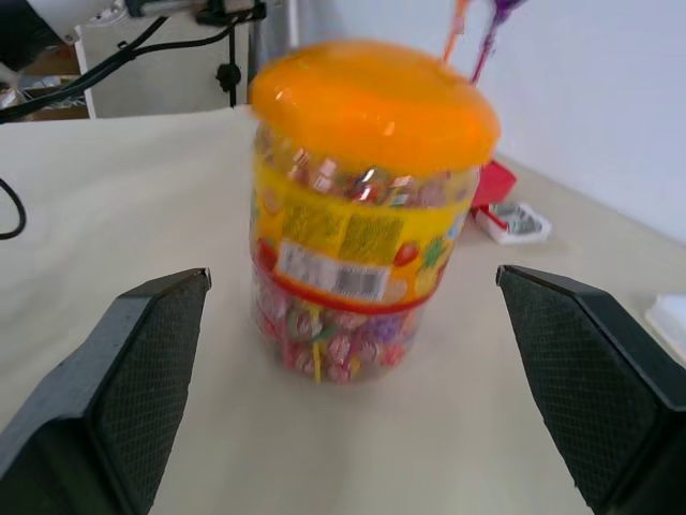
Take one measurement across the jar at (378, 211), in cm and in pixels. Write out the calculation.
True size: about 13.0 cm
Edges: (252, 211), (466, 212)
Size in the image = sqrt((466 - 252)^2 + (212 - 211)^2) = 214 px
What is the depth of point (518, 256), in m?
0.491
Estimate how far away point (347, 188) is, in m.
0.216
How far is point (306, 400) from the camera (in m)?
0.299
